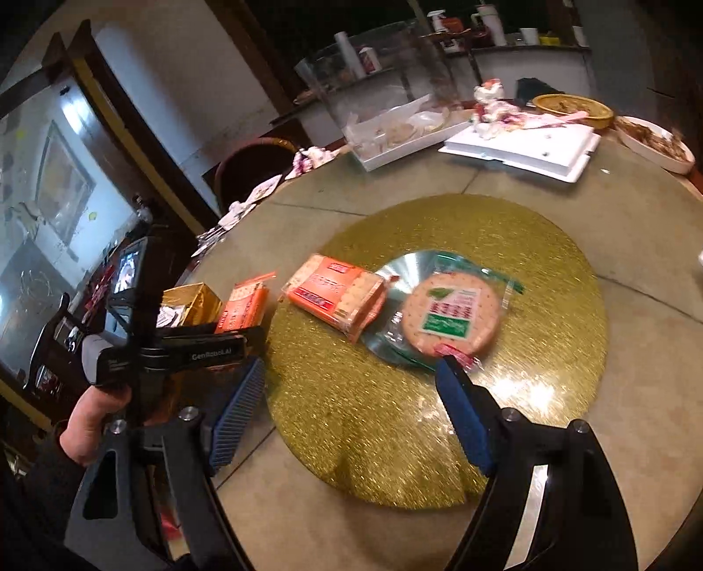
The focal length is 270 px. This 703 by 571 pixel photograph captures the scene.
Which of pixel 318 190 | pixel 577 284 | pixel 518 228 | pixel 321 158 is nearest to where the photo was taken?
pixel 577 284

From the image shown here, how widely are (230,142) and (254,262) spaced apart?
1.366m

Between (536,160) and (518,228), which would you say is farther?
(536,160)

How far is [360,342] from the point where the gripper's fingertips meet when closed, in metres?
0.103

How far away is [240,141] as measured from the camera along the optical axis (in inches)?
53.55

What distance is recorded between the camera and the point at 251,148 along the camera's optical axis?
136.9cm

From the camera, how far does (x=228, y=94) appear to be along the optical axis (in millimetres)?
1133

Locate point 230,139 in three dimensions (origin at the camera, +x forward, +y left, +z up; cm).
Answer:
(134.8, 72.1, 92.4)

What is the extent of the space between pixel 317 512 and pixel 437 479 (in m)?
0.103

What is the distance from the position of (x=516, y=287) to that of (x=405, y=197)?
241 mm

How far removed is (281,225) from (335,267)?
283 millimetres

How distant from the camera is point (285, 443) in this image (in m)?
0.216

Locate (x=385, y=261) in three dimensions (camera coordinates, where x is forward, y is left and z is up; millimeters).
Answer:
(282, -38, 31)

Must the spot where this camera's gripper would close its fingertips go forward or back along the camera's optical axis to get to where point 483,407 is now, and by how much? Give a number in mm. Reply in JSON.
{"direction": "back", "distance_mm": 53}

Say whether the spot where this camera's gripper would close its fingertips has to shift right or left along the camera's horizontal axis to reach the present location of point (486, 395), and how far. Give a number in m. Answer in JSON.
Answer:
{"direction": "right", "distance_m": 0.048}

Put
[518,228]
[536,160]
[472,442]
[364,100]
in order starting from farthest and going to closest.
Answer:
[364,100]
[536,160]
[518,228]
[472,442]

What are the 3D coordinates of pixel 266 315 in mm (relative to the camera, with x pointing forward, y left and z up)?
(346, 109, -33)

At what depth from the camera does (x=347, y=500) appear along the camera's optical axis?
162 millimetres

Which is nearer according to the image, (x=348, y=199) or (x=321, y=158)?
(x=348, y=199)

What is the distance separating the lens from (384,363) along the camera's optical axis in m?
0.209

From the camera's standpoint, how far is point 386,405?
0.185 meters

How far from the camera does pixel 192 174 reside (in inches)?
59.76

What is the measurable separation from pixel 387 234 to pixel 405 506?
27.2 cm

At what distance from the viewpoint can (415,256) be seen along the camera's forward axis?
0.260 m

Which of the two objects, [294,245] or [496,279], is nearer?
[496,279]

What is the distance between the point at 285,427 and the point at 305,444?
2.7 cm

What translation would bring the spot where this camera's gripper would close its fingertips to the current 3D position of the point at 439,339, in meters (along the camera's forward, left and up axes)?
(0.043, -0.060, 0.004)
